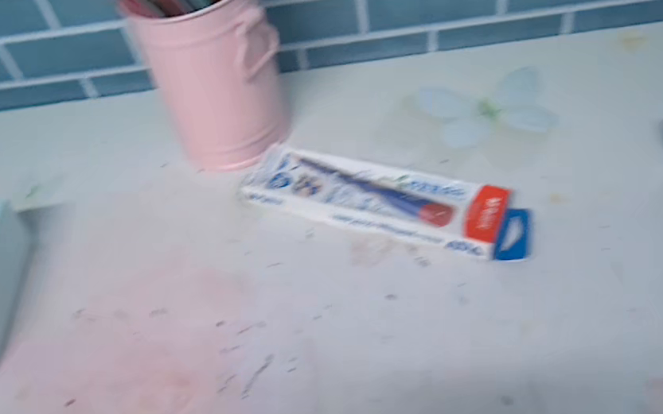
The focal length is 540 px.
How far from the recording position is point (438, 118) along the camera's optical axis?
0.441m

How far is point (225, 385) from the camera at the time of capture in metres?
0.304

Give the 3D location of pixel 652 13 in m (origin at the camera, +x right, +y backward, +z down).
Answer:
(0.299, -0.513, -0.164)

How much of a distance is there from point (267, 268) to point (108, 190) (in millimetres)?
167

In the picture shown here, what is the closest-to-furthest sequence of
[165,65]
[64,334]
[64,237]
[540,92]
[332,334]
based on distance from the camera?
[332,334]
[64,334]
[165,65]
[64,237]
[540,92]

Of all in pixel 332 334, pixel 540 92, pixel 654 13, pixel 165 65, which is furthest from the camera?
pixel 654 13

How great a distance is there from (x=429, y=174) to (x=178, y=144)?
220 mm

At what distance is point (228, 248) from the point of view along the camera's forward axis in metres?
0.379

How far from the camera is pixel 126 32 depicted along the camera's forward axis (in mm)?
537

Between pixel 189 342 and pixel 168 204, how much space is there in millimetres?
127

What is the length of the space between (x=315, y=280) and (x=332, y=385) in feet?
0.241

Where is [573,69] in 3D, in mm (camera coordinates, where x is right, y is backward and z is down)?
(203, -459, -104)

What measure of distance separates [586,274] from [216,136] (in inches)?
10.78

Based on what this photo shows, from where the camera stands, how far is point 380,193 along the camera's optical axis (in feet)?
1.213

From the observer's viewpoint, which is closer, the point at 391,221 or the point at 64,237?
the point at 391,221

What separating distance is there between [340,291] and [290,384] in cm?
6.6

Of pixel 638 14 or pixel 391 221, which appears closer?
pixel 391 221

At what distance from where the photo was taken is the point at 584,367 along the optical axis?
27.6 centimetres

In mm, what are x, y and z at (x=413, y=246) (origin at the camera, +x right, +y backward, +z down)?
(55, -352, 27)

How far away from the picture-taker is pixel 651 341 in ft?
0.920

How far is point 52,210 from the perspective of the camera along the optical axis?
1.442 feet

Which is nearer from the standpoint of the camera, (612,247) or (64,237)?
(612,247)

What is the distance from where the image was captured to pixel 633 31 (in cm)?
48.5
